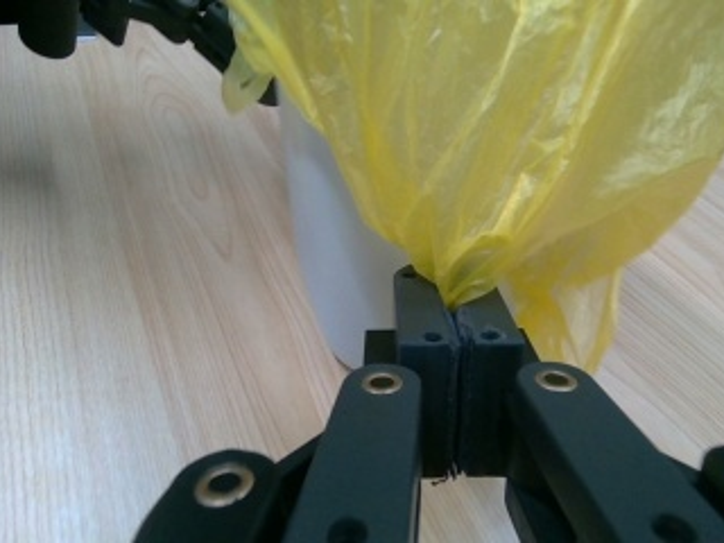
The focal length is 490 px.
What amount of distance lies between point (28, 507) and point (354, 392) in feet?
0.476

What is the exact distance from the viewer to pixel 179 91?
34.8 cm

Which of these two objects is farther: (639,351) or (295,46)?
(639,351)

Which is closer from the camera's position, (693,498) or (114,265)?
(693,498)

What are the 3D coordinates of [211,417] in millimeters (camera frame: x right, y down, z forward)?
(-54, 53, 181)

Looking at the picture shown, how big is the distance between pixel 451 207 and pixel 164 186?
0.224m

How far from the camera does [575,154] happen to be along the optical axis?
0.084 m

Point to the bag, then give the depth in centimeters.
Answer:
(507,125), 8.4 centimeters

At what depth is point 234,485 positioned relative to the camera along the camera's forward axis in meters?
0.058

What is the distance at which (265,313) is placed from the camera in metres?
0.216

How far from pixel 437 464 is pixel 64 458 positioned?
0.470 ft

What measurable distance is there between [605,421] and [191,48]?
0.420 meters

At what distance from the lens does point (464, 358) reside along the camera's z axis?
0.080 metres

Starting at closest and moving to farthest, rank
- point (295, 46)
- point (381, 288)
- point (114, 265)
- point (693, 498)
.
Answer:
point (693, 498) → point (295, 46) → point (381, 288) → point (114, 265)

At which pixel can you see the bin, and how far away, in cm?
(331,261), 16.2 cm

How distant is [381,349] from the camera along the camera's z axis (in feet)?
0.292

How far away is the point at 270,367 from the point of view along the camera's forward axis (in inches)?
7.76

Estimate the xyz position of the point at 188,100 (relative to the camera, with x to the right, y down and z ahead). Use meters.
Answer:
(-0.117, -0.116, 0.341)

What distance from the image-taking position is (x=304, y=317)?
8.49 inches
